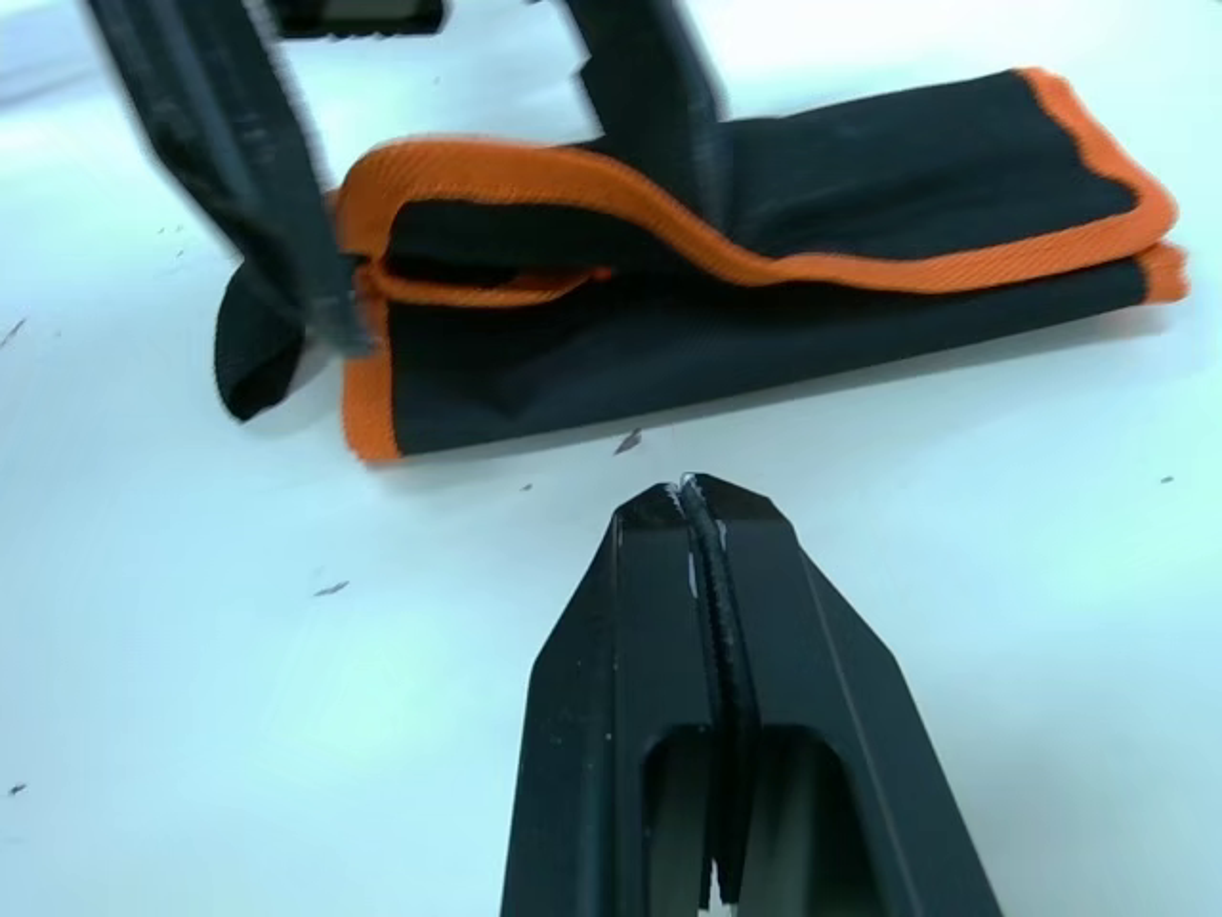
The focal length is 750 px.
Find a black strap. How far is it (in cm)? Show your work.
Position in the image: (258, 352)
Opposite edges: (217, 339), (302, 350)
Size in pixels = √((302 - 217)² + (350 - 339)²) = 86 px
Real size ≈ 1.8 cm
Distance from the camera = focal length × real size / size in pixels = 750 × 1.8 / 86 = 15.7 cm
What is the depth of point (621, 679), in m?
0.061
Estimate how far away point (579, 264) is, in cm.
14.2
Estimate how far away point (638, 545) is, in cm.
7.4
